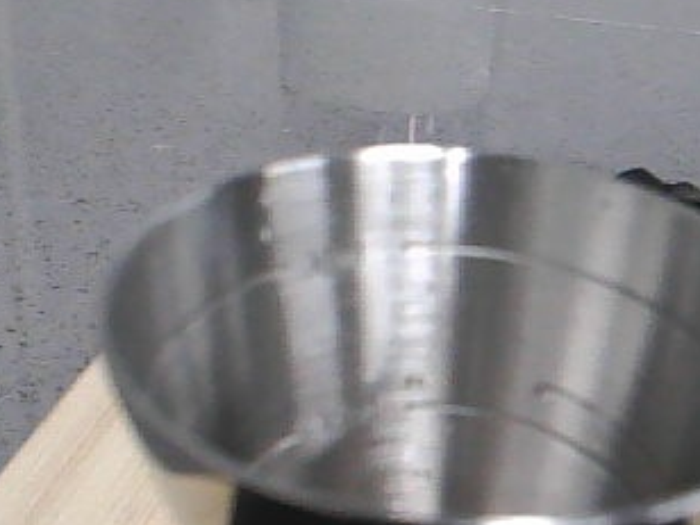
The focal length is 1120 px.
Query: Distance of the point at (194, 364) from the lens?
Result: 87 mm
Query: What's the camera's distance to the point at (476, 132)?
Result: 544 mm
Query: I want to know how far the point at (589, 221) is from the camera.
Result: 89 mm
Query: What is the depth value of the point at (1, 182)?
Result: 467 mm
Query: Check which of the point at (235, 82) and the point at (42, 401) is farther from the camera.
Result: The point at (235, 82)
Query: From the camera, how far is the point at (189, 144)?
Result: 513 mm
